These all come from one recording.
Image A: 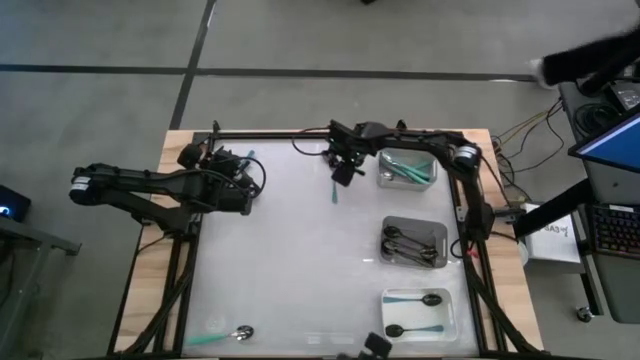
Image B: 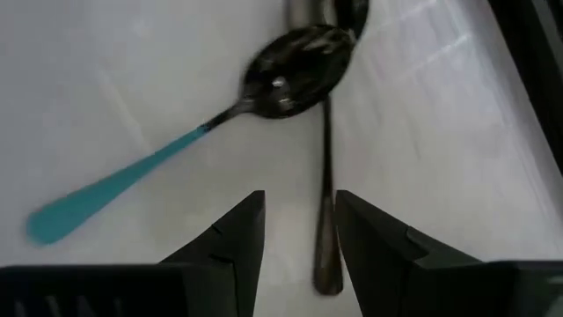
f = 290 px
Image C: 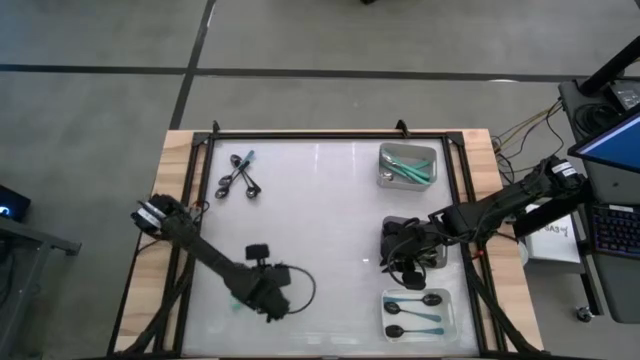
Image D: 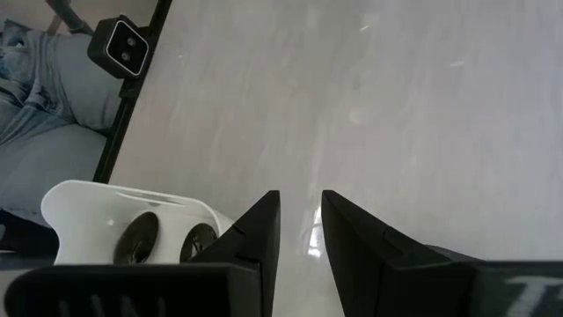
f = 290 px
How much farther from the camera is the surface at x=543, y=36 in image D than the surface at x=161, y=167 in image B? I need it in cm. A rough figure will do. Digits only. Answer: 8
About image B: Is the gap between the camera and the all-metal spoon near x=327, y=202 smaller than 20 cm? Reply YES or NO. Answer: YES.
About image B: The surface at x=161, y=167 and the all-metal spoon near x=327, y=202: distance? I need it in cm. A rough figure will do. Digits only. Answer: 9
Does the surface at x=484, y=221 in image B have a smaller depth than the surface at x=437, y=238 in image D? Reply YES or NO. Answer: YES.
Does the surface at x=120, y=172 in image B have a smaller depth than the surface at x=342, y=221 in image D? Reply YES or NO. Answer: NO.
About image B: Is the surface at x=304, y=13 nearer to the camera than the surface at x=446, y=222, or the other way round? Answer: surface at x=304, y=13
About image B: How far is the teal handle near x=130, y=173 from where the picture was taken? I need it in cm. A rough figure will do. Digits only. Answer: 14
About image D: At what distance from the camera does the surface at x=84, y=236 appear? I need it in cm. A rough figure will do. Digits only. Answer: 22
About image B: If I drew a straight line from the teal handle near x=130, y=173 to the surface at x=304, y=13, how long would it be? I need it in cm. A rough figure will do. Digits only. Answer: 12
